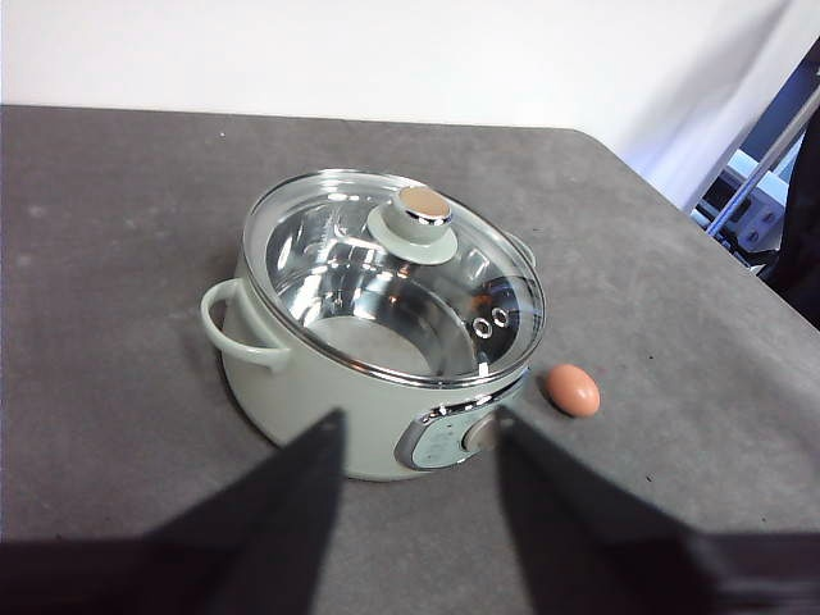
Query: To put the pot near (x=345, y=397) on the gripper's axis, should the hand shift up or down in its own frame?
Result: Shift down.
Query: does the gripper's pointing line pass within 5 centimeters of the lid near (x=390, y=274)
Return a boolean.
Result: False
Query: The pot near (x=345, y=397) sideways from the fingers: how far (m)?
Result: Around 0.047 meters left.
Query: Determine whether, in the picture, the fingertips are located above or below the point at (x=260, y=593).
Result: The fingertips appear above the point at (x=260, y=593) in the picture.
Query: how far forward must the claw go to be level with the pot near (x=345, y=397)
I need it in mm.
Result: It's 212 millimeters.
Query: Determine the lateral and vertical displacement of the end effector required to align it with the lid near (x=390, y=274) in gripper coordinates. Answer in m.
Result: It's 0.027 meters left and 0.089 meters down in the gripper's frame.
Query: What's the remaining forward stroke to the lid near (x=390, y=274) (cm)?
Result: Still 40.3 centimeters.
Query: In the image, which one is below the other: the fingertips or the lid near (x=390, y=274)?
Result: In the image, the fingertips are below the lid near (x=390, y=274).
